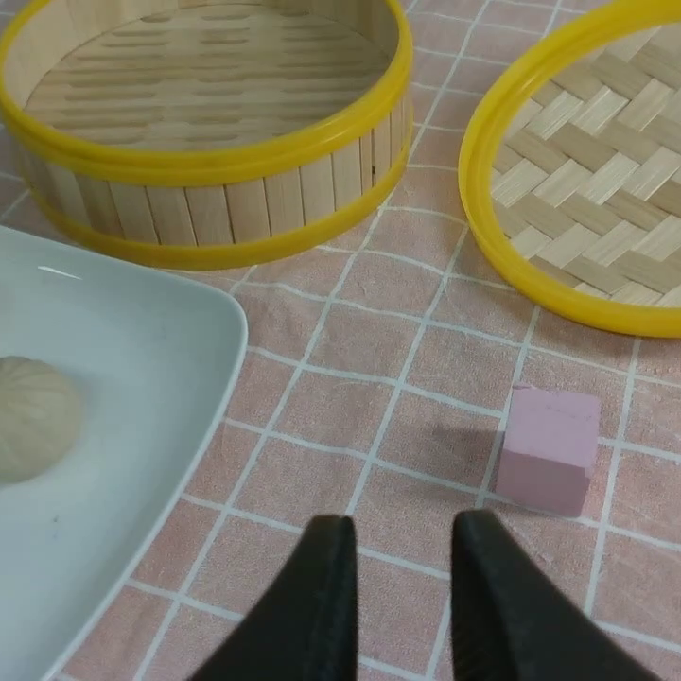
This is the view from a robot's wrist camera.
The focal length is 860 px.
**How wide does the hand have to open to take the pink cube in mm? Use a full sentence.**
Measured across, the pink cube comes to 34 millimetres.

